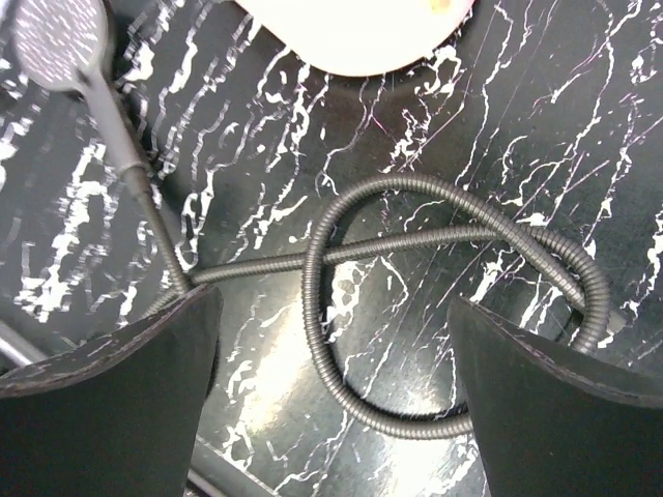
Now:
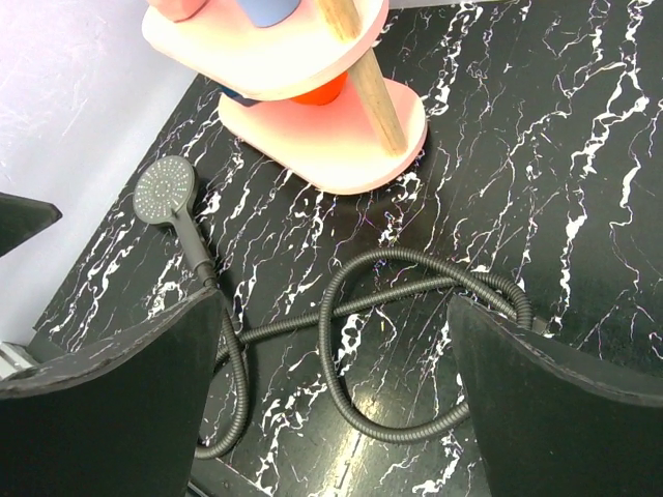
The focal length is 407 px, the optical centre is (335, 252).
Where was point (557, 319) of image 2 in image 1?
[633, 305]
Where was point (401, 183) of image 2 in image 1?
[431, 64]
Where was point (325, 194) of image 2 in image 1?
[313, 69]
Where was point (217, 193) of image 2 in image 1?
[146, 45]
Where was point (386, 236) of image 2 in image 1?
[403, 150]
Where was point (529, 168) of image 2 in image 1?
[638, 62]
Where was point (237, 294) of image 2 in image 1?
[187, 212]
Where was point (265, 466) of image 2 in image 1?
[235, 437]
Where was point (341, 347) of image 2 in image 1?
[331, 304]
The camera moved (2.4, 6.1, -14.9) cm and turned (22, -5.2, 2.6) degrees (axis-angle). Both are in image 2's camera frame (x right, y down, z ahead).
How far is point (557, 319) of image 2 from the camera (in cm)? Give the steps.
Same point in image 1: (633, 305)
Lens distortion: small
Corrected for the turn = (633, 305) rotated by (-22, 5.2, -2.6) degrees = (749, 475)
Parallax in x = 749 - 557 = 192 px
Pixels from centre = 749 - 335 = 414 px
Depth = (focal length · move right - pixels from centre · move ahead) / parallax = (407 · 2.4 - 414 · (-14.9)) / 192 = (976.8 - (-6168.6)) / 192 = 7145.4 / 192 = 37.2 cm
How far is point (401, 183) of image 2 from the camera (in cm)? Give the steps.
Same point in image 1: (431, 64)
Lens distortion: small
Corrected for the turn = (431, 64) rotated by (-22, 5.2, -2.6) degrees = (456, 225)
Parallax in x = 456 - 401 = 55 px
Pixels from centre = 456 - 335 = 121 px
Depth = (focal length · move right - pixels from centre · move ahead) / parallax = (407 · 2.4 - 121 · (-14.9)) / 55 = (976.8 - (-1802.9)) / 55 = 2779.7 / 55 = 50.5 cm
